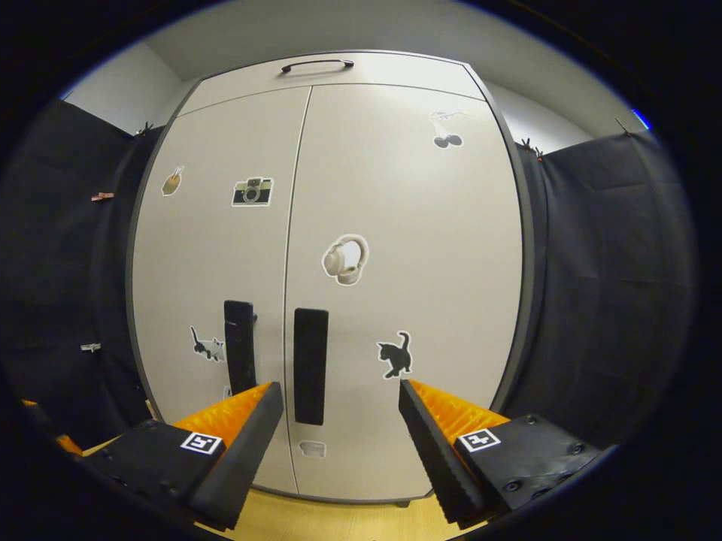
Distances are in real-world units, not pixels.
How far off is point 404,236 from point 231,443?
0.730 feet

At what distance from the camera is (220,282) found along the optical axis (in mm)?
232

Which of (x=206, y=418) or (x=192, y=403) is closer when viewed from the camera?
(x=206, y=418)

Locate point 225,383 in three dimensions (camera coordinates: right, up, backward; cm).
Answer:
(-16.7, -16.1, -23.5)

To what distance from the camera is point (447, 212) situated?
0.740 ft

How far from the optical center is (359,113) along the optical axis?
22.8 centimetres

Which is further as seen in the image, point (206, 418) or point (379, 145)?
point (379, 145)

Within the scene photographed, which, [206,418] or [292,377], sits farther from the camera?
[292,377]

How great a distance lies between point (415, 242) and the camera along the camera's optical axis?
0.226 meters

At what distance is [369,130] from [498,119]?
0.183m

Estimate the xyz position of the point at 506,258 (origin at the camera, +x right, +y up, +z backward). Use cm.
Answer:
(15.5, 1.5, -22.3)

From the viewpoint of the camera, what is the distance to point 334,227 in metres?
0.229

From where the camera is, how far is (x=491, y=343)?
0.223 m

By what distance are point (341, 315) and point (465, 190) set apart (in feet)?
0.637

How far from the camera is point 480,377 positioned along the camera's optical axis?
0.223m

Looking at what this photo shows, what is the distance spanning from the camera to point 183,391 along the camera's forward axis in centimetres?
24.0

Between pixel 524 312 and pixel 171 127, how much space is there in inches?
22.95

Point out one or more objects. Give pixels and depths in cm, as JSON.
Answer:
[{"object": "shoe cabinet", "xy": [338, 285], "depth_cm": 22.8}]
